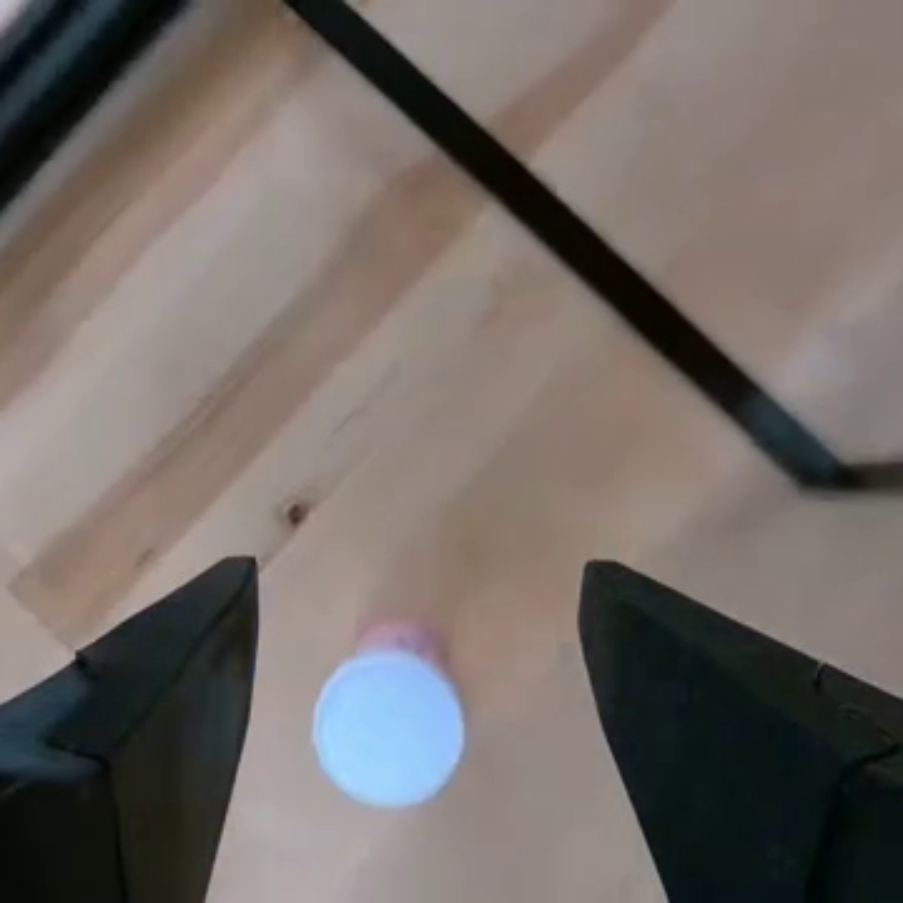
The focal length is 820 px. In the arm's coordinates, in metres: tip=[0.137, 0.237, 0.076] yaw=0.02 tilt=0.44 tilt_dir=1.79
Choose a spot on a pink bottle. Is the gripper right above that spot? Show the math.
Pink bottle: pixel (387, 728)
Going straight down, the gripper lands at: (438, 564)
Offset right in the picture ≈ -0.009 m
Offset up in the picture ≈ -0.025 m
Picture right, in the arm's axes = (cos(yaw), sin(yaw)) = (cos(0.02), sin(0.02)) = (1.000, 0.020)
Picture up, in the arm's axes = (-sin(yaw), cos(yaw)) = (-0.020, 1.000)
Move = offset right × picture right + offset up × picture up = -0.009 × (1.000, 0.020) + (-0.025) × (-0.020, 1.000) = (-0.008, -0.025) m
Target = tip + move = (0.137, 0.237) + (-0.008, -0.025) = (0.129, 0.212) m
Distance to move = √((-0.008)² + (-0.025)²) = 0.026 m
Lined up (within 0.02 m)? 0.026 ≥ 0.02, so no
